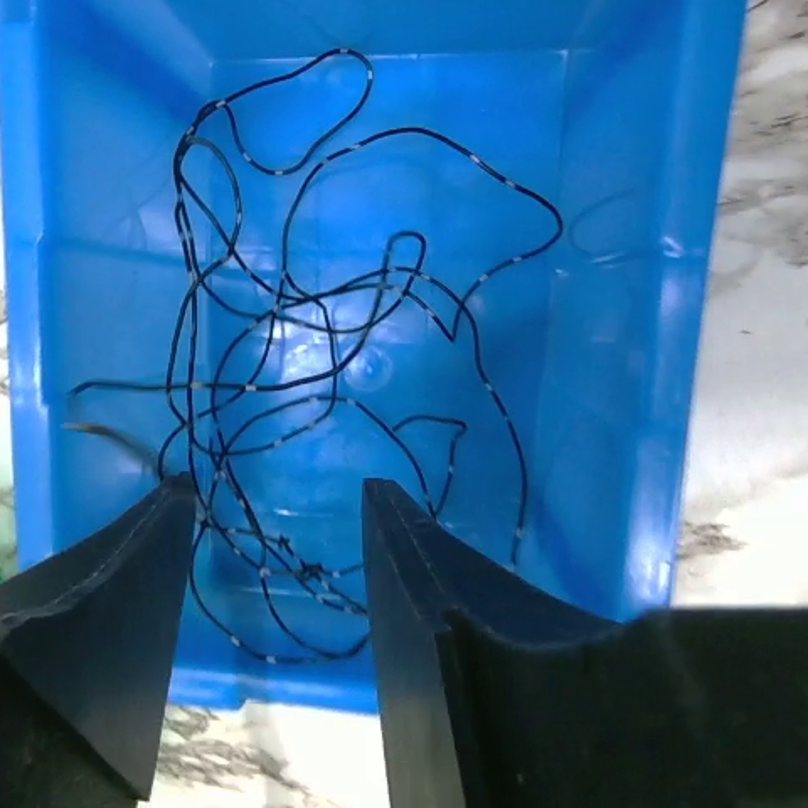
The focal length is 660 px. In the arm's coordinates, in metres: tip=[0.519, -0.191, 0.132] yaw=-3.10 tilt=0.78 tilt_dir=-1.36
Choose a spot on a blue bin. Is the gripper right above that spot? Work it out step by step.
Blue bin: pixel (593, 100)
Going straight down, the gripper lands at: (339, 431)
Gap right in the picture ≈ 0.078 m
Gap up in the picture ≈ 0.102 m
Picture right, in the arm's axes = (cos(yaw), sin(yaw)) = (cos(-3.10), sin(-3.10)) = (-0.999, -0.042)
Picture up, in the arm's axes = (-sin(yaw), cos(yaw)) = (0.042, -0.999)
Move = gap right * picture right + gap up * picture up = 0.078 * (-0.999, -0.042) + 0.102 * (0.042, -0.999) = (-0.074, -0.105) m
Target = tip + move = (0.519, -0.191) + (-0.074, -0.105) = (0.445, -0.296) m
Distance to move = sqrt((-0.074)^2 + (-0.105)^2) = 0.128 m
Lined up (within 0.02 m)? 0.128 >= 0.02, so no
